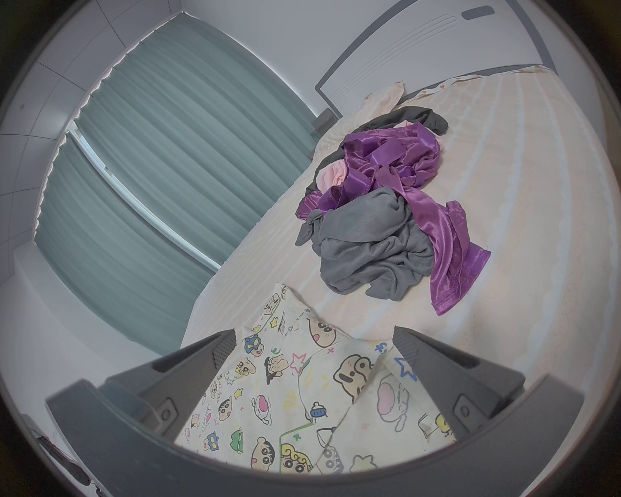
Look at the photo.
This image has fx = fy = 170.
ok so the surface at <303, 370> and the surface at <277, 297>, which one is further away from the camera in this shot the surface at <277, 297>
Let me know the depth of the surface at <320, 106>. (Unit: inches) 48.7 inches
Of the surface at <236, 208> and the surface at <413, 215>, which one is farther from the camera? the surface at <236, 208>
